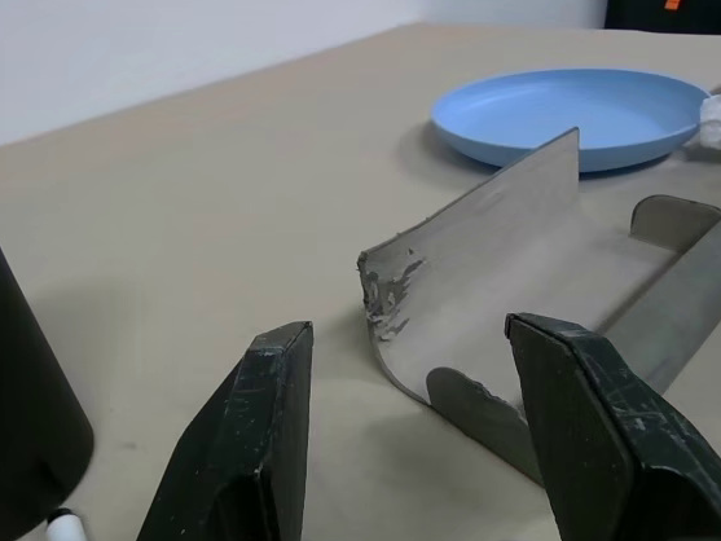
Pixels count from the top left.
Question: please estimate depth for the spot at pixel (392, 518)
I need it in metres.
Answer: Depth: 0.144 m.

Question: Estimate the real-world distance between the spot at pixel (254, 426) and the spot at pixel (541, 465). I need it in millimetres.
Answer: 53 mm

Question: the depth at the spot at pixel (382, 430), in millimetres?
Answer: It's roughly 173 mm from the lens.

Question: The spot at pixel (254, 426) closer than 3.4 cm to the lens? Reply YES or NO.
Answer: NO

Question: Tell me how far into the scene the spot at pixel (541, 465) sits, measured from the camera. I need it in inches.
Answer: Somewhere near 3.5 in.

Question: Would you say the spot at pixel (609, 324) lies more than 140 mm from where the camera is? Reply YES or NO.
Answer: YES

